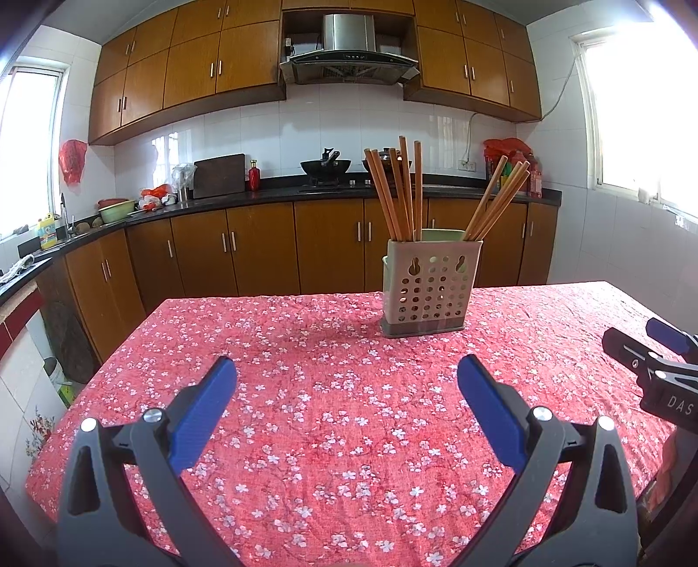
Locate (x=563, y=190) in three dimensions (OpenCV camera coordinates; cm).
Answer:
(165.8, -72.7, 146.4)

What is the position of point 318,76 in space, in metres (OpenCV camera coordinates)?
(-0.202, -1.444, 1.434)

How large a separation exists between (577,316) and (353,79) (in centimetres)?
195.8

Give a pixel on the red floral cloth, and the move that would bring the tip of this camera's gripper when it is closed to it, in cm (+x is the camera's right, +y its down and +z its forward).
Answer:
(304, 393), offset (-4.8, 8.8, 15.2)

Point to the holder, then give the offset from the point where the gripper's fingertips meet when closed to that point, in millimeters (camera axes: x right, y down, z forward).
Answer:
[429,288], offset (114, -29, 229)

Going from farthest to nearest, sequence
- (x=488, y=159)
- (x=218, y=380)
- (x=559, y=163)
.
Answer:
1. (x=488, y=159)
2. (x=559, y=163)
3. (x=218, y=380)

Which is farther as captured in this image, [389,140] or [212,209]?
[389,140]

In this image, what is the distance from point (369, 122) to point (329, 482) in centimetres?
209.2

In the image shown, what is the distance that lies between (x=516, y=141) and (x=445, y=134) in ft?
2.21

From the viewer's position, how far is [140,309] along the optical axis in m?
1.43

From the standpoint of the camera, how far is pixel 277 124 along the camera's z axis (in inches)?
65.87

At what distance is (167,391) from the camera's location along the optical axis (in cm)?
26.1

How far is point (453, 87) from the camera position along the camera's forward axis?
4.457 ft

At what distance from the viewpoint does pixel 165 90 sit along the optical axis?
44.03 inches

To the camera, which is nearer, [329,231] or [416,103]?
[329,231]

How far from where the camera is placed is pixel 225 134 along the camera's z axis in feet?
5.38

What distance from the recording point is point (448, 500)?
154 mm

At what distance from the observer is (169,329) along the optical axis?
0.39m

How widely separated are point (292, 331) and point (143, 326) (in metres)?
0.30
